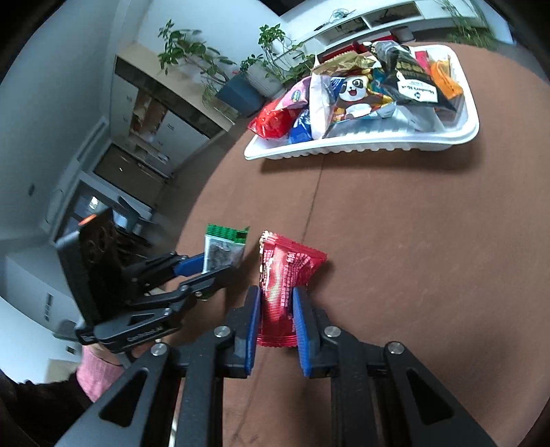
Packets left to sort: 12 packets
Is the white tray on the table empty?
No, the white tray is filled with packets.
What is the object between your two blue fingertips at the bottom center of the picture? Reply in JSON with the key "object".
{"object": "red foil packet"}
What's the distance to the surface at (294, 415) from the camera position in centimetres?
10.5 cm
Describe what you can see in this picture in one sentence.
Two blue-tipped gripper fingers are at a red foil packet on a brown table, with another gripper beside it holding a green-and-white packet and a white tray full of colorful snack packets further back.
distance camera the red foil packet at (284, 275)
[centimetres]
13.2 cm
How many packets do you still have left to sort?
I have 12 packets left to sort.
